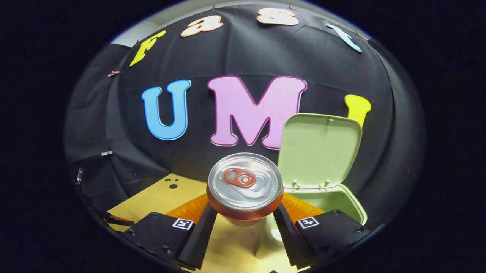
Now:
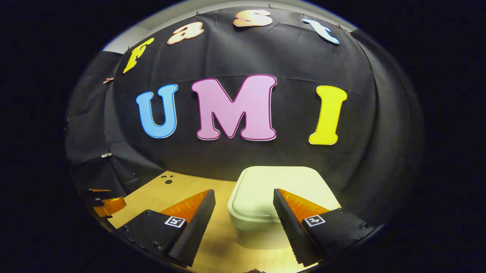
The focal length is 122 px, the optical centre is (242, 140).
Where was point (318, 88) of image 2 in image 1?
[346, 97]
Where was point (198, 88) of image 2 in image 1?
[216, 86]
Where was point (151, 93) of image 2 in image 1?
[159, 89]
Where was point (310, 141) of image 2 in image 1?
hidden
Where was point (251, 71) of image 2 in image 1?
[277, 71]
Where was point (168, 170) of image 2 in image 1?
[173, 172]
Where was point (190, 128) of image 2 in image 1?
[202, 131]
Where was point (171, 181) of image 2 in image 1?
[175, 185]
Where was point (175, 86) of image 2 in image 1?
[188, 82]
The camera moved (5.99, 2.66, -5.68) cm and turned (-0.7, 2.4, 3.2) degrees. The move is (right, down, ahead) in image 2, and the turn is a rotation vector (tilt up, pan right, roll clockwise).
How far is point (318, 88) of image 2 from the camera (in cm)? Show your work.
Same point in image 1: (346, 97)
Lens distortion: too large to triangulate
Estimated depth: about 36.9 cm
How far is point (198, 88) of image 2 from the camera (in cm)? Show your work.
Same point in image 1: (216, 86)
Lens distortion: too large to triangulate
Estimated depth: about 44.3 cm
